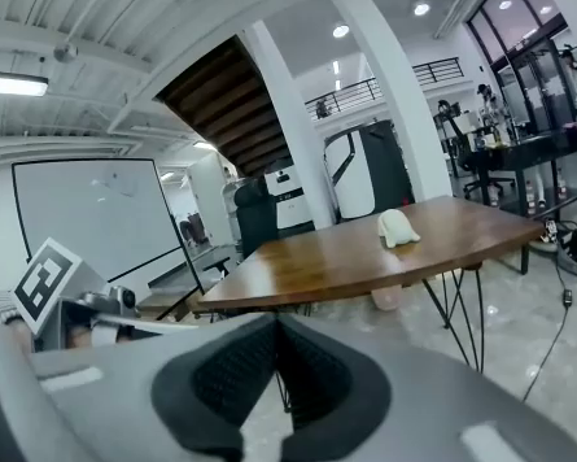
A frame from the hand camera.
[INFO] the soap at pixel x=396, y=227 camera range (meters): 0.53
[INFO] farther object (the spot at pixel x=140, y=92 | the spot at pixel x=144, y=142): spot at pixel x=144, y=142
[INFO] the spot at pixel x=184, y=64 depth (from camera) (meters): 1.46
